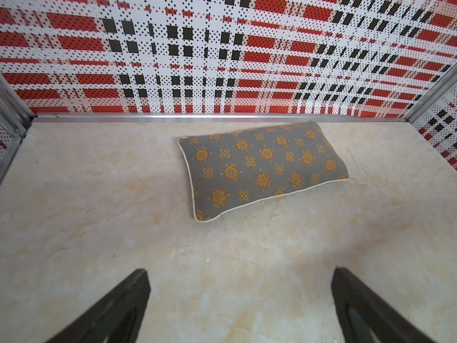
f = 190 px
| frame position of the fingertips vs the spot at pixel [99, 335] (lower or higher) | higher |
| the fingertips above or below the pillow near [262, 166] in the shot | below |
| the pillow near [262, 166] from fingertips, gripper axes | 4.4 cm right / 7.6 cm down / 27.7 cm forward |
